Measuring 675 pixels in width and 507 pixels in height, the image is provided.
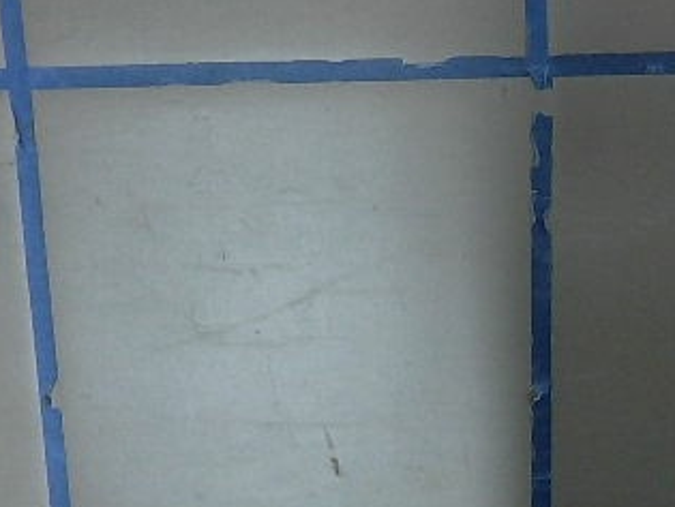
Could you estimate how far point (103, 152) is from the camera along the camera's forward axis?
477 millimetres

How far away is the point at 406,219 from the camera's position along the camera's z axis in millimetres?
469

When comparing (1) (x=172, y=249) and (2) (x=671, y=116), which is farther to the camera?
(1) (x=172, y=249)

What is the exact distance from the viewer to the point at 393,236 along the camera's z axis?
1.545 feet

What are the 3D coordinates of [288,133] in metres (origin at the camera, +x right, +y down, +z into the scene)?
(-0.023, -0.056, 0.466)

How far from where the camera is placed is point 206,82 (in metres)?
0.465

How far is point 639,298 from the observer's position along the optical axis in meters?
0.465

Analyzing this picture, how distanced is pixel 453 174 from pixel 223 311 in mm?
129

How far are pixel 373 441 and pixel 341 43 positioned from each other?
0.194 m

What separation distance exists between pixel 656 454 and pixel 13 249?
1.076 feet

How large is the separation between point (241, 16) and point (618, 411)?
0.261 m

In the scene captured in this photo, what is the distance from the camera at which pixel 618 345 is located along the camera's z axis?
471 mm

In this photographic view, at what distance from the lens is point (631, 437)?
48.0 centimetres

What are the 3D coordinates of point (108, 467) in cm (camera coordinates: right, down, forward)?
(-11.3, 10.7, 51.1)

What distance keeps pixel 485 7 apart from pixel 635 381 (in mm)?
194

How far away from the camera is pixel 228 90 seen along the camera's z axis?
465 mm

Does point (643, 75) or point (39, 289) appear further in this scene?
point (39, 289)

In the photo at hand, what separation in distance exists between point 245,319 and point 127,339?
0.058 meters

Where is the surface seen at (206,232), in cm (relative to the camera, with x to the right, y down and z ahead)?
(-6.1, -1.0, 48.0)

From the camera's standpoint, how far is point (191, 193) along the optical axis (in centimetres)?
47.6

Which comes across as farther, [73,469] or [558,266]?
[73,469]
